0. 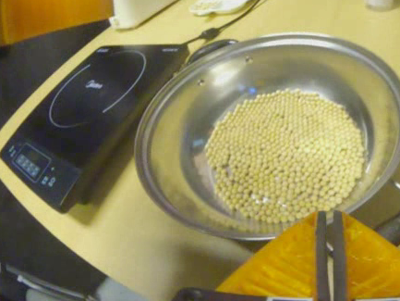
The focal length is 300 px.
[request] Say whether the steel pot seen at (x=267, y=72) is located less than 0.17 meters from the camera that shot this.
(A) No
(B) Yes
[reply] (A) No
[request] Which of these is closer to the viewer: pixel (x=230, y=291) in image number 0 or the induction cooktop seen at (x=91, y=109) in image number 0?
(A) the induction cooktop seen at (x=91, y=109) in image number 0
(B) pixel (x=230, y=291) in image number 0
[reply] (B) pixel (x=230, y=291) in image number 0
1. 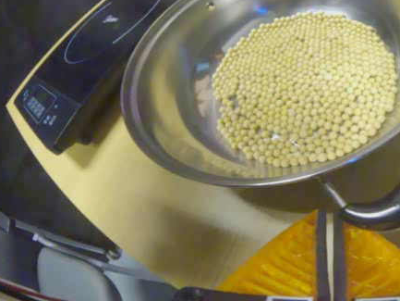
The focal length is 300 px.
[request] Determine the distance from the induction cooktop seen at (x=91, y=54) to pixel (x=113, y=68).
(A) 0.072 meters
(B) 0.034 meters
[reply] (A) 0.072 meters
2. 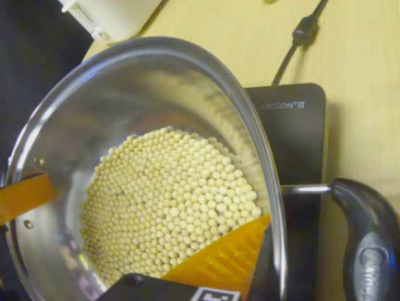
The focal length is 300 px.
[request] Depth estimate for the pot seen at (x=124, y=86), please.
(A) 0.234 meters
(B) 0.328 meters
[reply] (A) 0.234 meters
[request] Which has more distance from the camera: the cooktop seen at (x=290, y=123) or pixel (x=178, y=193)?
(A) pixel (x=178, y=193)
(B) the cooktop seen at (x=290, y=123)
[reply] (A) pixel (x=178, y=193)
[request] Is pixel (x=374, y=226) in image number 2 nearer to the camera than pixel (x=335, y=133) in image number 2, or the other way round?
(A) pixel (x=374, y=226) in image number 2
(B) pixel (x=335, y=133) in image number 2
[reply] (A) pixel (x=374, y=226) in image number 2
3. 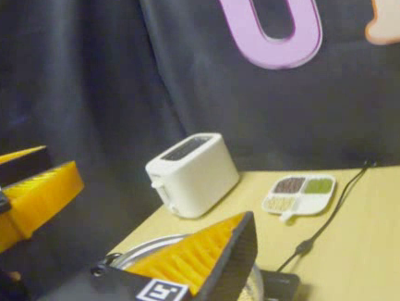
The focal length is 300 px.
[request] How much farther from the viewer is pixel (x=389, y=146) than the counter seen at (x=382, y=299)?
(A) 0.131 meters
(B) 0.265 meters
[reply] (B) 0.265 meters
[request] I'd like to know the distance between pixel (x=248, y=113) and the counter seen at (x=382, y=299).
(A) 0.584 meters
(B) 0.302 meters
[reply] (A) 0.584 meters
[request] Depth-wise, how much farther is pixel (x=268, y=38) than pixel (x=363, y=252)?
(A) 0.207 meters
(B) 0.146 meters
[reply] (A) 0.207 meters
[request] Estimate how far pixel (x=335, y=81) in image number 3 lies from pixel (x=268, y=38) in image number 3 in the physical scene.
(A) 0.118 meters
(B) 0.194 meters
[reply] (B) 0.194 meters
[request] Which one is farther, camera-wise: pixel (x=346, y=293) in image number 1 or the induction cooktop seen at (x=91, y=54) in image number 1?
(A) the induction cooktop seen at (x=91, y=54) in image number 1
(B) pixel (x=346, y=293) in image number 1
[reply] (A) the induction cooktop seen at (x=91, y=54) in image number 1
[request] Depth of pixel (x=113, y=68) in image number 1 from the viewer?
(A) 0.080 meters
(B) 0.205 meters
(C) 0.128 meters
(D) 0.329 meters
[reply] (D) 0.329 meters
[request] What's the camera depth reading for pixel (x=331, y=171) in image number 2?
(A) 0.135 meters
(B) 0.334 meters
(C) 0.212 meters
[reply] (C) 0.212 meters
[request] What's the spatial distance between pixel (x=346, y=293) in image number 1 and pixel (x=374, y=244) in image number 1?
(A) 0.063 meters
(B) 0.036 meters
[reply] (B) 0.036 meters
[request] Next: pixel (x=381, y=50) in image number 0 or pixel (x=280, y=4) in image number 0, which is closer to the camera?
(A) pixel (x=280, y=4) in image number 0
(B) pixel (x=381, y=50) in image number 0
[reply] (B) pixel (x=381, y=50) in image number 0
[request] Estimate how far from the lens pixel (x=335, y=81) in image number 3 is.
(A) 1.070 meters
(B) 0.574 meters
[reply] (B) 0.574 meters
